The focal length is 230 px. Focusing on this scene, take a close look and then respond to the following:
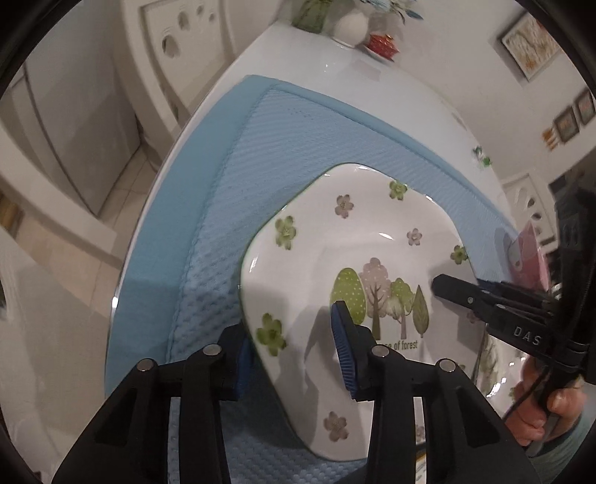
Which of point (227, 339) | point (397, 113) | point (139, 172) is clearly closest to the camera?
point (227, 339)

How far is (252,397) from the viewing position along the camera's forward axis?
0.102m

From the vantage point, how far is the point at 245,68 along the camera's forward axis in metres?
0.230

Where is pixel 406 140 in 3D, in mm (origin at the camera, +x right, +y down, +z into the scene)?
(149, -146, 258)

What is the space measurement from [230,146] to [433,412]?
0.633ft

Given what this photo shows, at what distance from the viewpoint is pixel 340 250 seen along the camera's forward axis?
14.7 centimetres

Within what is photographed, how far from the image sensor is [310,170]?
0.570ft

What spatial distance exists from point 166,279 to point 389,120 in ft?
1.153

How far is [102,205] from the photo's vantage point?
2.457ft

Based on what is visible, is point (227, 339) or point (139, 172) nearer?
point (227, 339)

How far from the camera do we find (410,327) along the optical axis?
0.478 ft

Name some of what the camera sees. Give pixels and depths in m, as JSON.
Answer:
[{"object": "blue mat", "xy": [231, 194], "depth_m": 0.142}, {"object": "white square plate", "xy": [328, 242], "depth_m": 0.143}]

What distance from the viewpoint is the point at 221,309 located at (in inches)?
4.52

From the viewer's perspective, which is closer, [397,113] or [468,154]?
[397,113]

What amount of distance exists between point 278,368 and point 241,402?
3.6 centimetres

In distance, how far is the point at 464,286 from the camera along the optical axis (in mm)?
134

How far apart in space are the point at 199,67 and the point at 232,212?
321 millimetres

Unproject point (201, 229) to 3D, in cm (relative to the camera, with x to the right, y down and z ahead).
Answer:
(-5.6, -1.2, 12.7)
